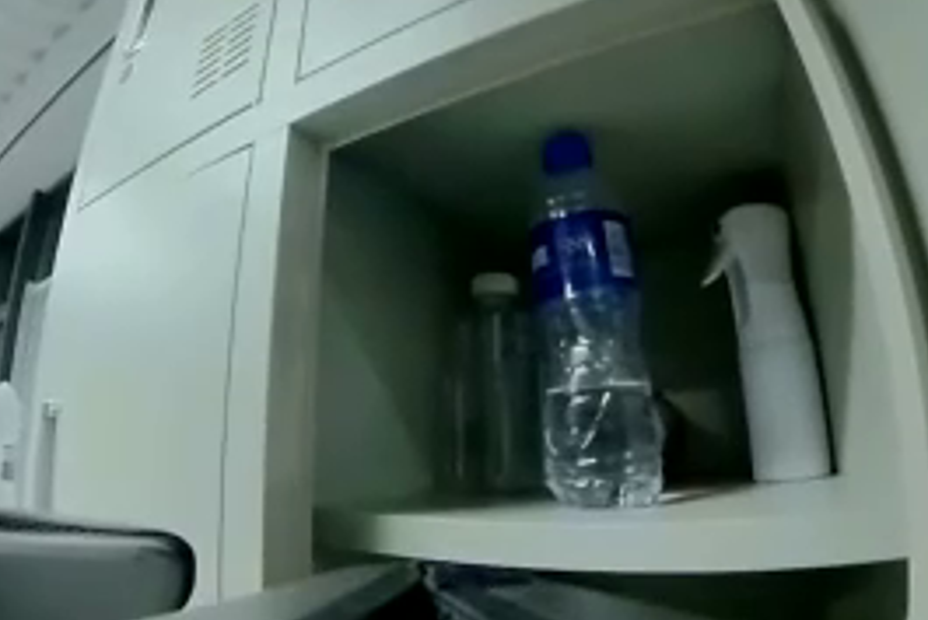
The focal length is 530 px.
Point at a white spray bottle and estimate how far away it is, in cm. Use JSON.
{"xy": [772, 345], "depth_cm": 32.2}
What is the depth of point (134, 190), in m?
0.37
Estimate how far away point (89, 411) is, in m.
0.33
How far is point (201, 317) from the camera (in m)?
0.28
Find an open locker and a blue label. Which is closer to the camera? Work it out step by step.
Open locker: at (649, 530), depth ≈ 19.0 cm
Blue label: at (586, 257), depth ≈ 28.7 cm
Comparison: 19.0 < 28.7
Closer: open locker
